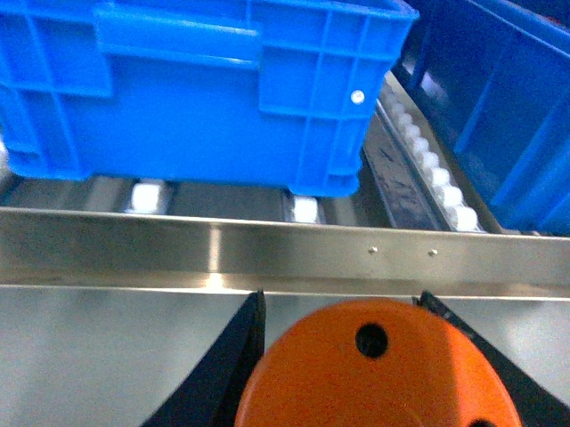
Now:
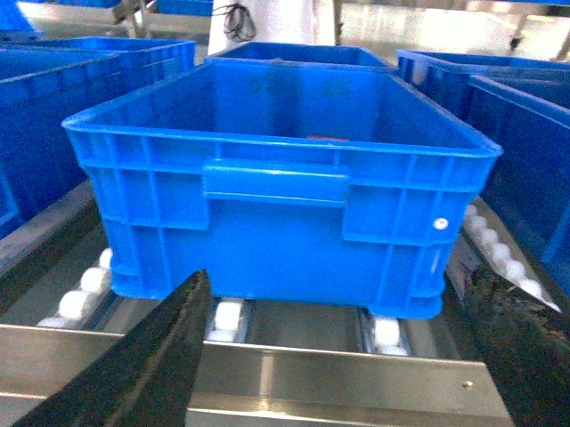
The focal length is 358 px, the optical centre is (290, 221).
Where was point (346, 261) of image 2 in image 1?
[265, 136]
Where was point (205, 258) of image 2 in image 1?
[113, 132]
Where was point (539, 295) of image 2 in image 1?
[446, 180]
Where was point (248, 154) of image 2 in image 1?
[149, 2]
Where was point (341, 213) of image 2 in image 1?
[257, 80]
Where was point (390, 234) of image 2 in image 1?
[308, 106]
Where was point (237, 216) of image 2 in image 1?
[144, 81]
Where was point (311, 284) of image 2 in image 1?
[230, 161]
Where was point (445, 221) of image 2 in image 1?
[362, 95]
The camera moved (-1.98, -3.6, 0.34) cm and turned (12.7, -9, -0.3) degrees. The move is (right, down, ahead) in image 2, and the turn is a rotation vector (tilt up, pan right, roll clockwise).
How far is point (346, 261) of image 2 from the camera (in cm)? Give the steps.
In image 1: (265, 136)
Lens distortion: small
Without the rotation = (265, 136) rotated by (-12.7, 9, 0.3) degrees = (322, 217)
Shift in y = 217 - 261 = -44 px
Pixels from centre = 217 - 221 = -4 px
Depth = (focal length · move down - pixels from centre · move ahead) / shift = (358 · (-3.6) - (-4) · 0.34) / (-44) = (-1288.8 - (-1.36)) / (-44) = -1287.44 / (-44) = 29.3 cm
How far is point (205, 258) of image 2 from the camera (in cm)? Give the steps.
In image 1: (113, 132)
Lens distortion: small
Without the rotation = (113, 132) rotated by (-12.7, 9, 0.3) degrees = (183, 215)
Shift in y = 215 - 258 = -43 px
Pixels from centre = 215 - 221 = -6 px
Depth = (focal length · move down - pixels from centre · move ahead) / shift = (358 · (-3.6) - (-6) · 0.34) / (-43) = (-1288.8 - (-2.04)) / (-43) = -1286.76 / (-43) = 29.9 cm
